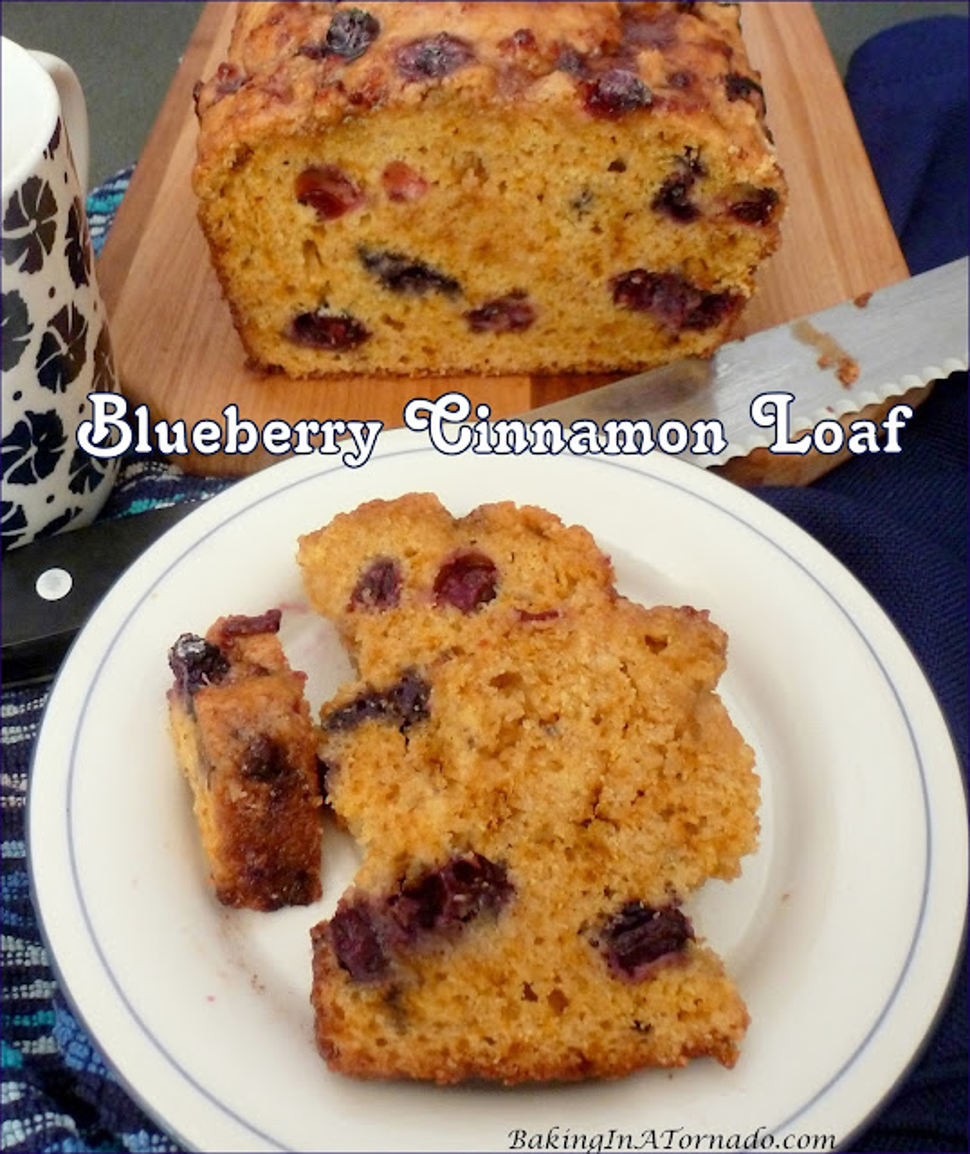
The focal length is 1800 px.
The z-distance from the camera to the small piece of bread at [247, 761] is 32 cm.
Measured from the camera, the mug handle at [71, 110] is 39 cm away.
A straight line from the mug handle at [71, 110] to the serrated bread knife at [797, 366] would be 17 cm long.
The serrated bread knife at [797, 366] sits 42 cm from the camera.
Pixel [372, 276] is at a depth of 43 cm.
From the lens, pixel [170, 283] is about 46 cm away.
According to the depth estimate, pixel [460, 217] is 42 cm from the camera.
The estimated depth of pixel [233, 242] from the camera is 42 cm.
